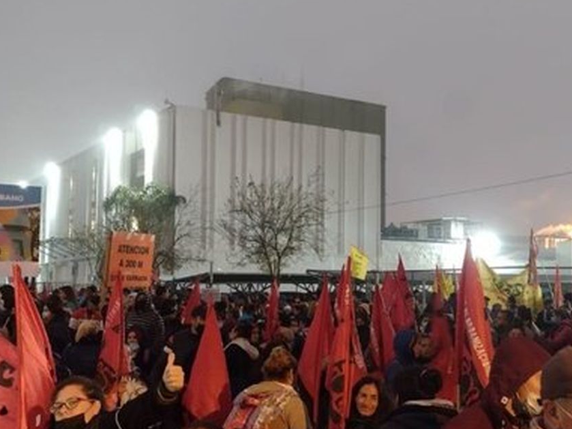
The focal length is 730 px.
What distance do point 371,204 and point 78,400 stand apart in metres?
62.9

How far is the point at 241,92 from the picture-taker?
67712 mm

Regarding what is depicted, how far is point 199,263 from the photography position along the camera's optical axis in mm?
55947

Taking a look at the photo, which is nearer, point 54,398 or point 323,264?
point 54,398

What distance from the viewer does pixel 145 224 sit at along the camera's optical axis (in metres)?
53.1

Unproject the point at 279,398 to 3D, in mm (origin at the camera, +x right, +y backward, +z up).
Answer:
(-43, -4801, -1224)

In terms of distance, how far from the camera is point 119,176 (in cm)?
6595

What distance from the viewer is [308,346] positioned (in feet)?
24.1

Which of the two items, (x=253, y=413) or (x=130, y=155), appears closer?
(x=253, y=413)

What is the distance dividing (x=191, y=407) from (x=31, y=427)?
157 centimetres

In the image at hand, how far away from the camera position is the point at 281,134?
62.9 metres

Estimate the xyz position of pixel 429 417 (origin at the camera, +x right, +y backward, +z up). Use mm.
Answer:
(721, -3577, -1021)

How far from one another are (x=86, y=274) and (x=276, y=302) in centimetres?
6128

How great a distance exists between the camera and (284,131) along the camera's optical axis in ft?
207

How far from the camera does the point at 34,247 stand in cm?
1661

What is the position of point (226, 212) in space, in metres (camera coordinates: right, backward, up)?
(-4.70, -58.40, 0.14)

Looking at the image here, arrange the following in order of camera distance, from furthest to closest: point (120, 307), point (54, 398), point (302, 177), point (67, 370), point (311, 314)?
point (302, 177)
point (311, 314)
point (67, 370)
point (120, 307)
point (54, 398)

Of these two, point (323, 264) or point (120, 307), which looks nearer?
point (120, 307)

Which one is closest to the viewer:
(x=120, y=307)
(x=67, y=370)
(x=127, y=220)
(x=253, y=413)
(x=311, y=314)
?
(x=253, y=413)

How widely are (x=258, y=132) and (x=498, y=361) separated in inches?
2340

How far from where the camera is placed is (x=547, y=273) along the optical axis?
4583 centimetres

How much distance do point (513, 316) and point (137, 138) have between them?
174 feet

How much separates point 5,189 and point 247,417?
1321 cm
